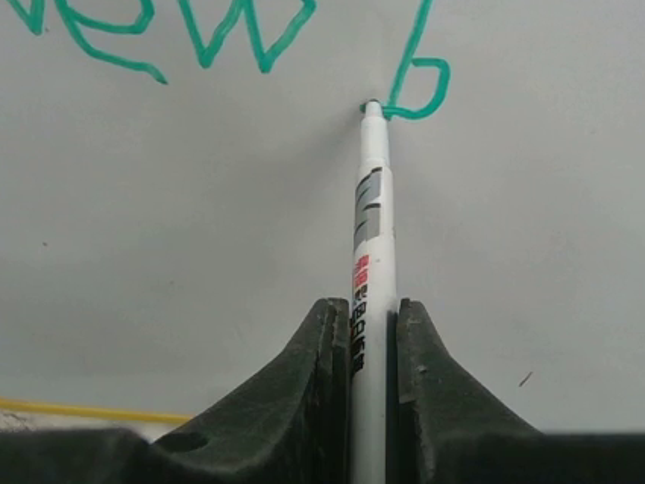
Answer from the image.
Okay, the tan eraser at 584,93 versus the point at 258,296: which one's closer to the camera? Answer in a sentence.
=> I don't see any tan eraser in this image.
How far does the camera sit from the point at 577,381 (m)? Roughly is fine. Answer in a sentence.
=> It's 0.28 m away.
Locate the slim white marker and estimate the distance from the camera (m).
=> 372,211, 0.16 m
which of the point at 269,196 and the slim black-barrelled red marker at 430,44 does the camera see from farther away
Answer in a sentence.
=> I'd need a view that shows the slim black-barrelled red marker, and this one doesn't.
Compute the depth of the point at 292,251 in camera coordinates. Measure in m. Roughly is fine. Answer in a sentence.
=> The point at 292,251 sits about 0.24 m away.
